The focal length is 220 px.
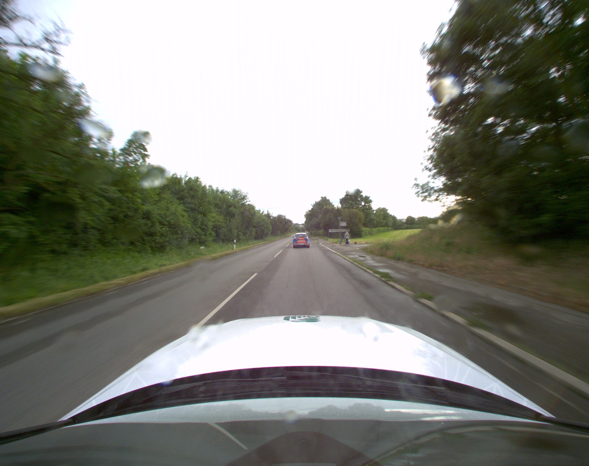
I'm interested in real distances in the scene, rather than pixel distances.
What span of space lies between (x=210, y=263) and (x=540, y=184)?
13922 mm

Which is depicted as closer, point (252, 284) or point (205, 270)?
point (252, 284)

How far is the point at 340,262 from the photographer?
1087 centimetres

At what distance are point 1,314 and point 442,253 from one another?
41.0 feet

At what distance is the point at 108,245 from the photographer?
12792 millimetres

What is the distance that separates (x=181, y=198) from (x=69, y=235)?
13.1m

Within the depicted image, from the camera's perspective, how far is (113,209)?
11921 millimetres

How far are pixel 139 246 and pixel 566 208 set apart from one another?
19205mm

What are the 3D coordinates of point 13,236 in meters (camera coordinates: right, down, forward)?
(-9.84, 0.16, 7.61)

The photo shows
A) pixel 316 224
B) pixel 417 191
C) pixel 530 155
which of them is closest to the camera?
pixel 530 155

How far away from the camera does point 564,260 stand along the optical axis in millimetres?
5102

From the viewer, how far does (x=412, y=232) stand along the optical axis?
1534 centimetres

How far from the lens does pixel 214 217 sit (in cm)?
2668

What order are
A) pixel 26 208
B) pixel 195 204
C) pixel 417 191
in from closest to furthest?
1. pixel 26 208
2. pixel 417 191
3. pixel 195 204

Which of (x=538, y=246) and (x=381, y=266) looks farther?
(x=381, y=266)

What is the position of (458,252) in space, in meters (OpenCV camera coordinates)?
(6.05, 0.79, 8.35)

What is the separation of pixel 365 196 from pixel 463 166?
209 ft

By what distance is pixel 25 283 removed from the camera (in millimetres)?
7469

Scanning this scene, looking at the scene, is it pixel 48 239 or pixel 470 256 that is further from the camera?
pixel 48 239

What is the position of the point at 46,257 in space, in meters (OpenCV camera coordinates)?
(-9.74, 1.00, 8.52)

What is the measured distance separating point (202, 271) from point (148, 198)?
8.86 meters

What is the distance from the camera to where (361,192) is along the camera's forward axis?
2688 inches

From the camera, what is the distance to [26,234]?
7.84m
